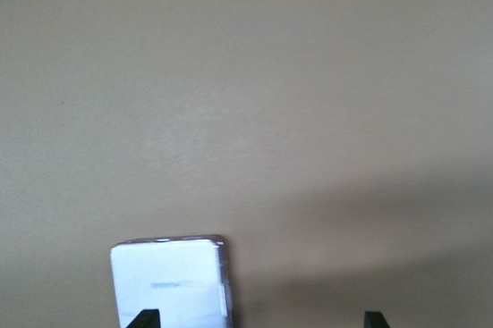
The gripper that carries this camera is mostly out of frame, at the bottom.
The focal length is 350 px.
The phone lies ahead of the gripper tips, along the gripper axis, by 60 mm.
The end effector points straight at the phone after shifting 64 mm to the left and 0 mm up.
